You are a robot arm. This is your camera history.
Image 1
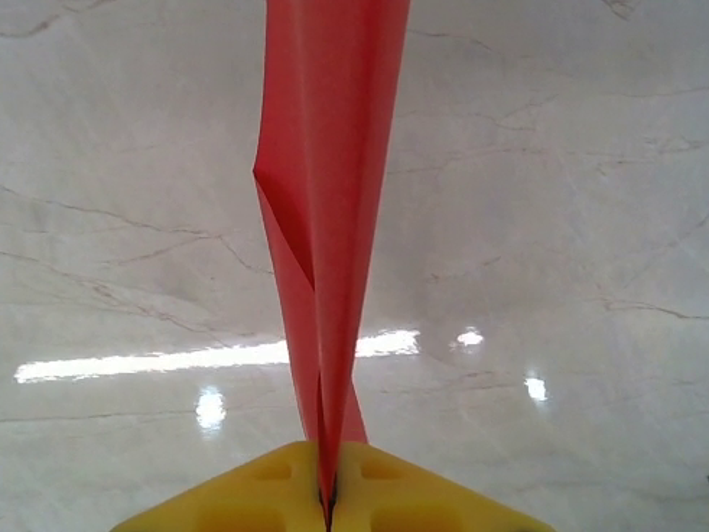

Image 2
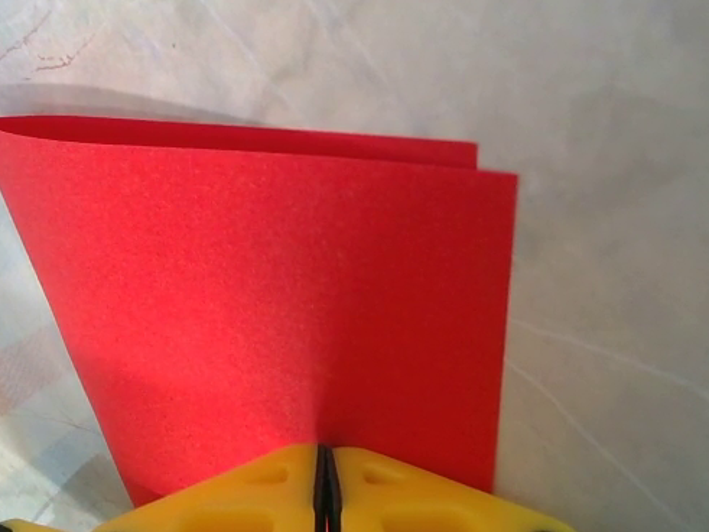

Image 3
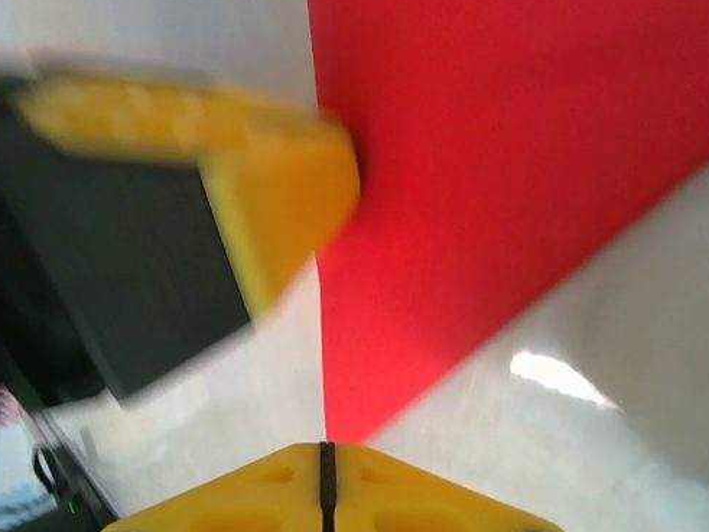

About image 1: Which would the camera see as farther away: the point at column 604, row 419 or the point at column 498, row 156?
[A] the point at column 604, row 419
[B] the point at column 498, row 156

[A]

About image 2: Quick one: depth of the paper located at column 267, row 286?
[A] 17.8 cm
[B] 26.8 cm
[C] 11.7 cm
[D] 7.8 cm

[D]

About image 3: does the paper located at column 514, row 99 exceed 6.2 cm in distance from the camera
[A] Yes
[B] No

[A]

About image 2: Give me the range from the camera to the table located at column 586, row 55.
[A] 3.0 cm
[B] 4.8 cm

[B]

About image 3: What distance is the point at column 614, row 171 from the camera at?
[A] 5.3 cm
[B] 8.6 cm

[B]

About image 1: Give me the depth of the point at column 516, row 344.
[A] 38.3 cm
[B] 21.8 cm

[B]

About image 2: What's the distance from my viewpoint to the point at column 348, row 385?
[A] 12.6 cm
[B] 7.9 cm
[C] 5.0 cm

[B]

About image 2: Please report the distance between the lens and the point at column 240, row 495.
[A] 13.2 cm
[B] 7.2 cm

[B]

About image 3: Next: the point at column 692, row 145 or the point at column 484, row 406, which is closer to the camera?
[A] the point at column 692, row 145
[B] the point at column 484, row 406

[A]

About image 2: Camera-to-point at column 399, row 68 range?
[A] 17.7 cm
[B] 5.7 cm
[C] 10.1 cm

[B]

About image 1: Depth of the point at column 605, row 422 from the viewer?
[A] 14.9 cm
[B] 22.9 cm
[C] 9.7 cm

[B]

